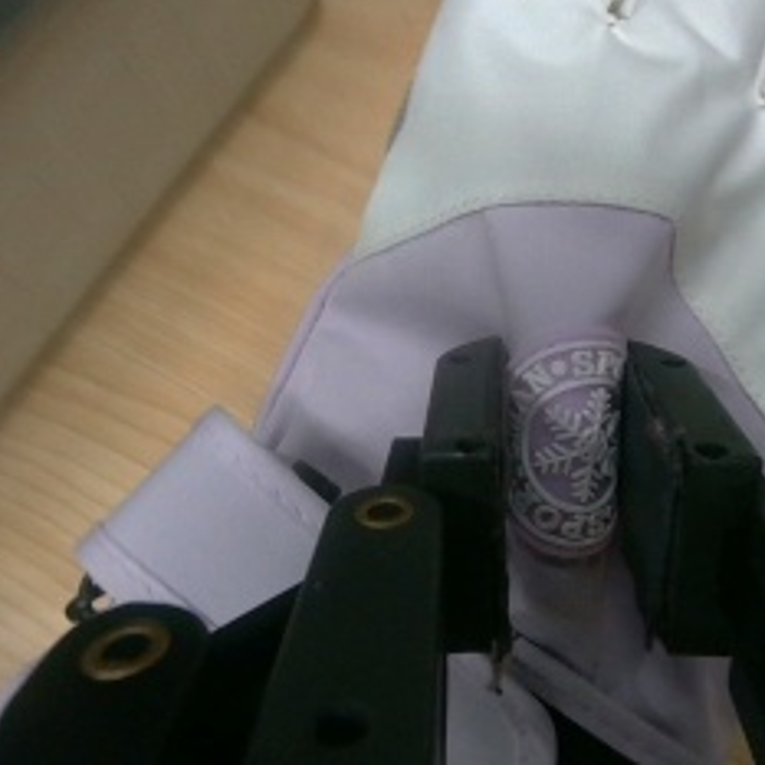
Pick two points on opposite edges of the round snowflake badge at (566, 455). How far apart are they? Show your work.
Physical size ≈ 3.0 cm
Edges: (566, 343), (566, 559)
Size in pixels = 559 - 343 = 216 px
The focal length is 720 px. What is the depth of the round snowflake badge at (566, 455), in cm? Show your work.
Distance from the camera = focal length · physical size / size in pixels = 720 · 3.0 / 216 = 10.0 cm
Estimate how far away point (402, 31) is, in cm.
24.7
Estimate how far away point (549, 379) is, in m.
0.098
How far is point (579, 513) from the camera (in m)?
0.097
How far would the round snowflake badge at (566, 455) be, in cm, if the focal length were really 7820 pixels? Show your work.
Distance from the camera = focal length · physical size / size in pixels = 7820 · 3.0 / 216 = 108.6 cm
